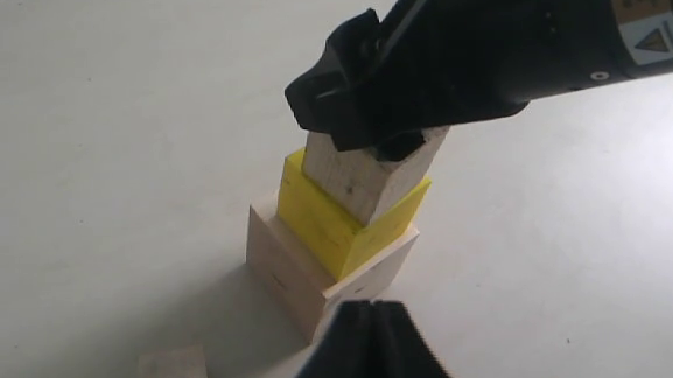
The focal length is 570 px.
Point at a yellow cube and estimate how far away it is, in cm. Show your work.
Position in the image: (335, 237)
Edges: (277, 204), (401, 233)
Size in the image = √((401 − 277)² + (233 − 204)²) = 127 px
True size ≈ 7.7 cm
Depth = focal length × true size / size in the image = 570 × 7.7 / 127 = 34.6 cm
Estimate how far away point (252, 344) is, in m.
0.394
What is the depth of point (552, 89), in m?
0.193
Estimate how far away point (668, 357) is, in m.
0.451
